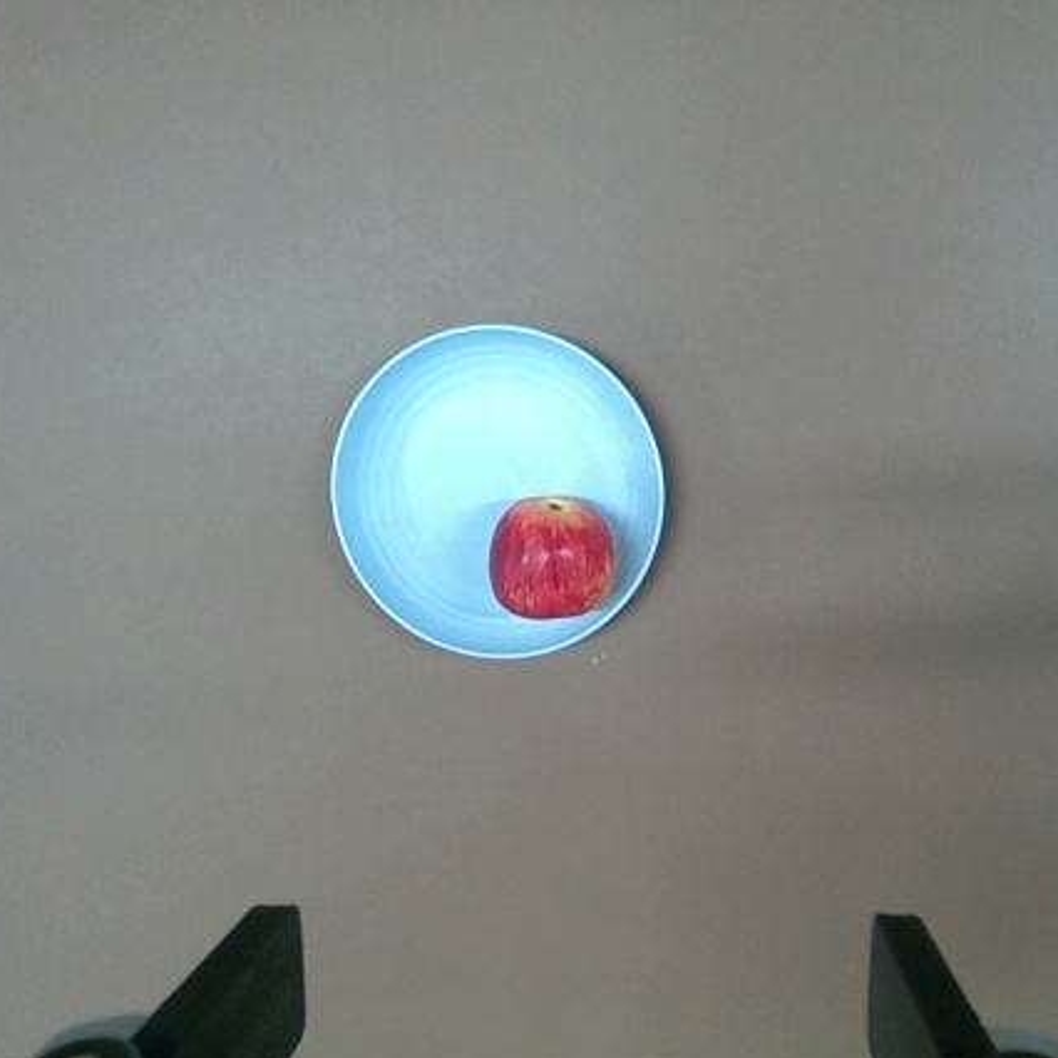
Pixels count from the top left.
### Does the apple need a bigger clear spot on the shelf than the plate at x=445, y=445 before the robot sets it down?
No.

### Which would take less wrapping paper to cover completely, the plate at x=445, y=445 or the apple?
The apple.

